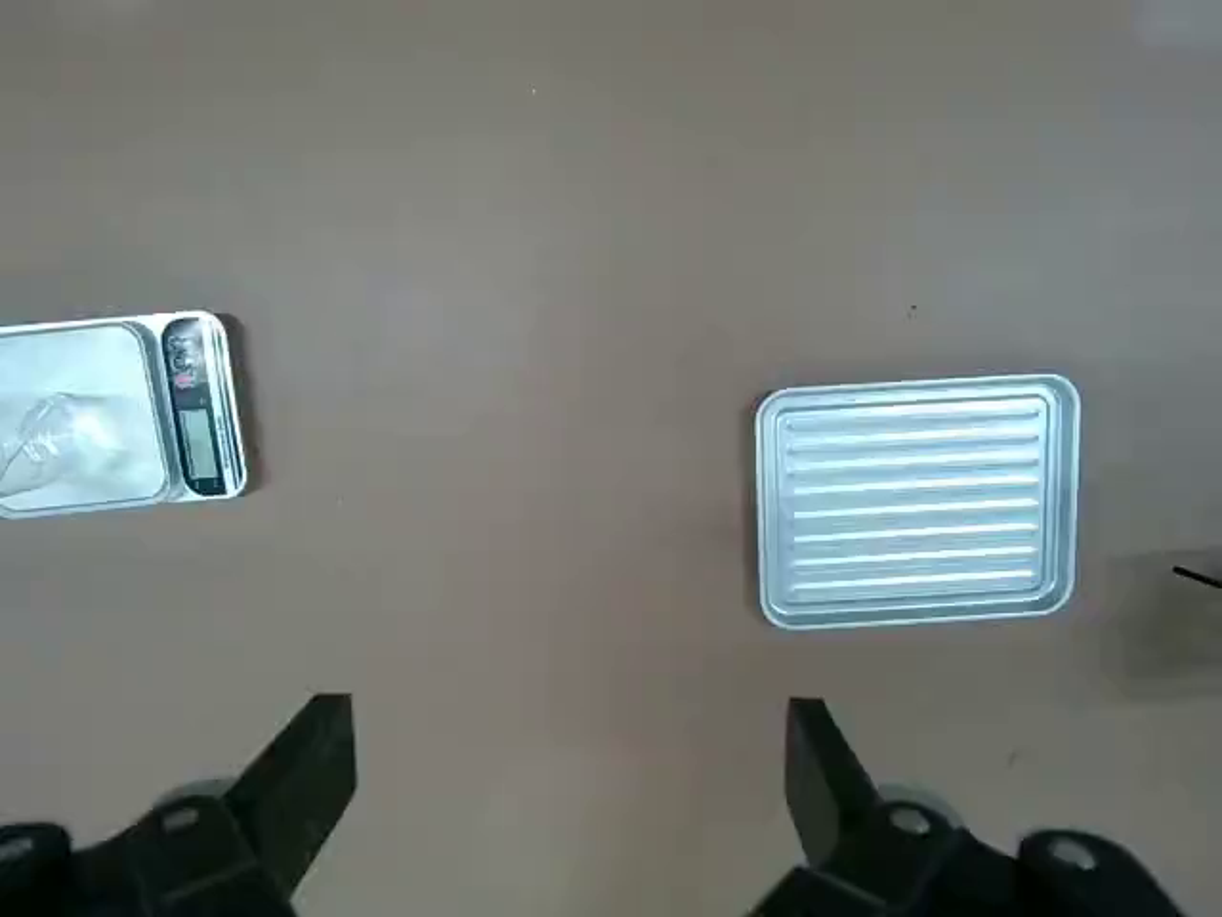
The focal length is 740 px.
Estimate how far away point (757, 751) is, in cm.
63.9
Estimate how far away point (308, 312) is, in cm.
58.6
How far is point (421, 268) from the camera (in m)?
0.58
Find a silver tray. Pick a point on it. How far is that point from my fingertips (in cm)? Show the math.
Where the fingertips would meet: at (575, 709), depth ~ 15.6 cm
Silver tray: at (919, 501), depth ~ 60.2 cm
Ahead = object depth - fingertip depth = 60.2 - 15.6 = 44.6 cm
Right of the fingertips ~ 25.7 cm
Down from the fingertips ~ -2.4 cm
Total distance = sqrt(ahead**2 + right**2 + down**2) = sqrt(44.6**2 + 25.7**2 + (-2.4)**2) = 51.5 cm
